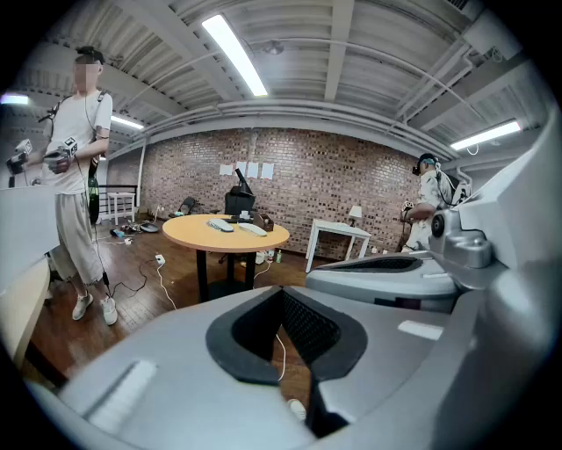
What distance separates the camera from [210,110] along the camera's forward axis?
6.629 ft

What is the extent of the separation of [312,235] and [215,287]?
174.8 centimetres

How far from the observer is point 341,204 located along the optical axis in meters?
2.246

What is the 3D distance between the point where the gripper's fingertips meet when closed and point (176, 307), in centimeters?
142.9

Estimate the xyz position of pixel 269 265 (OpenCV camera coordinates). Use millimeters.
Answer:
(-156, 680, 2003)

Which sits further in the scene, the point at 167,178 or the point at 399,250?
the point at 167,178

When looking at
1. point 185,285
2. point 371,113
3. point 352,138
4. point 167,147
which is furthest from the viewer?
point 167,147

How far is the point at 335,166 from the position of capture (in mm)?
2173

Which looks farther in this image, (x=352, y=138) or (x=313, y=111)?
(x=352, y=138)

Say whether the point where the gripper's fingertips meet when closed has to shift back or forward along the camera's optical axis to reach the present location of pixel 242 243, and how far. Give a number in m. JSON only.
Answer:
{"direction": "forward", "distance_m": 0.611}

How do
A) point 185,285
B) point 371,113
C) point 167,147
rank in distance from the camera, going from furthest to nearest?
point 167,147 → point 371,113 → point 185,285

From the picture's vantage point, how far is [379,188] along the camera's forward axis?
6.783 feet

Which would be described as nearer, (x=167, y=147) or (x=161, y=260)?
(x=161, y=260)

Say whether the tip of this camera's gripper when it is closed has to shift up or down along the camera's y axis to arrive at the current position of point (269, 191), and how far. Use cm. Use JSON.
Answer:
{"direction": "up", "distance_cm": 64.8}

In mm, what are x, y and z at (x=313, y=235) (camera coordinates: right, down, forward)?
(616, 229, 2343)

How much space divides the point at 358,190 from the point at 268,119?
87.50 inches

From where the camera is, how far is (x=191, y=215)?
1.191m

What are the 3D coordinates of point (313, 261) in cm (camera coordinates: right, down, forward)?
(64.5, 72.2, 234.3)

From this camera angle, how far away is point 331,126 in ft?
6.737

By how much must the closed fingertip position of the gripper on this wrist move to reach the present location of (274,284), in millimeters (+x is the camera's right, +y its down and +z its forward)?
(-67, 733, 1474)

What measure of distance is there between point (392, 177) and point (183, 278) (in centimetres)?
368.5

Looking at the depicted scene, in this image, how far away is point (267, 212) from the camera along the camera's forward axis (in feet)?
8.240

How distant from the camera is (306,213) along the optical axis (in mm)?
2384

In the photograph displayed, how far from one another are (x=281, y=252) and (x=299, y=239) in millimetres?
443

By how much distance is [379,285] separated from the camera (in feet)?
0.210

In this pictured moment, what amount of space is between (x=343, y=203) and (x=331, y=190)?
328mm

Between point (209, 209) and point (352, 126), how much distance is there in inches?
134.08
